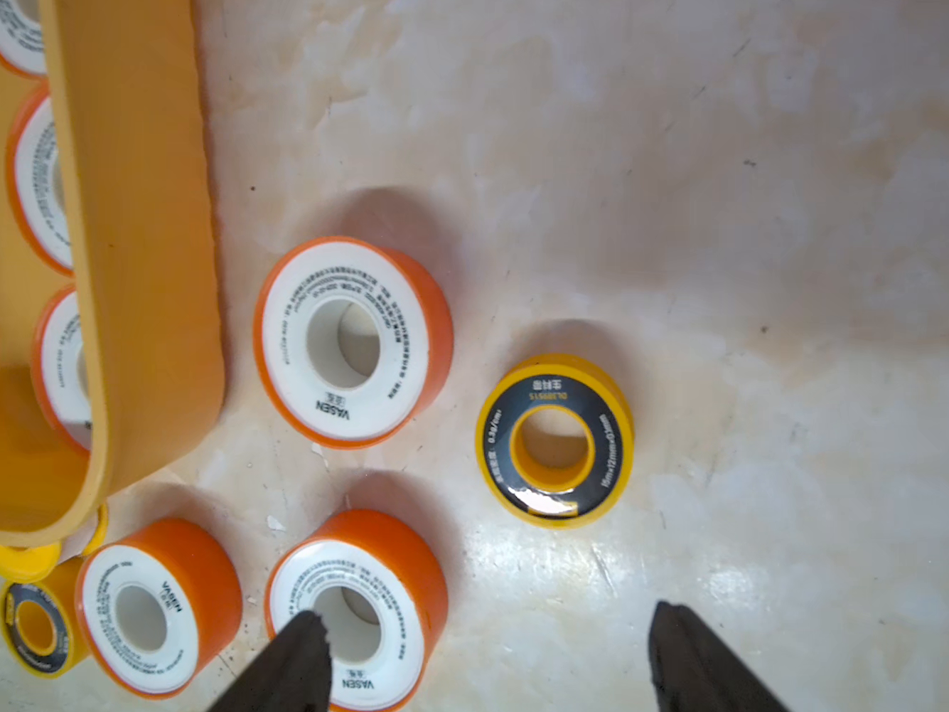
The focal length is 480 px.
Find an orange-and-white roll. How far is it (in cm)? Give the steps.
Position in the image: (362, 572)
Endpoints: (307, 539), (421, 677)
Span in pixels = √((421 − 307)² + (677 − 539)²) = 179 px
Actual span ≈ 6.7 cm
Distance from the camera = focal length × actual span / span in pixels = 480 × 6.7 / 179 = 18.0 cm
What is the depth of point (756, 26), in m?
0.149
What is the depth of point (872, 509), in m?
0.159
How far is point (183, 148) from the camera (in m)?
0.185
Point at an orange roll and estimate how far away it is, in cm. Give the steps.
Position in the image: (159, 590)
Endpoints: (89, 644), (236, 574)
Span in pixels = √((236 − 89)² + (644 − 574)²) = 163 px
Actual span ≈ 7.9 cm
Distance from the camera = focal length × actual span / span in pixels = 480 × 7.9 / 163 = 23.3 cm
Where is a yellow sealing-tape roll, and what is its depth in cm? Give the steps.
Position in the image: (557, 495)
Endpoints: (554, 354), (554, 528)
Span in pixels = 528 − 354 = 174 px
Actual span ≈ 5.7 cm
Distance from the camera = focal length × actual span / span in pixels = 480 × 5.7 / 174 = 15.7 cm
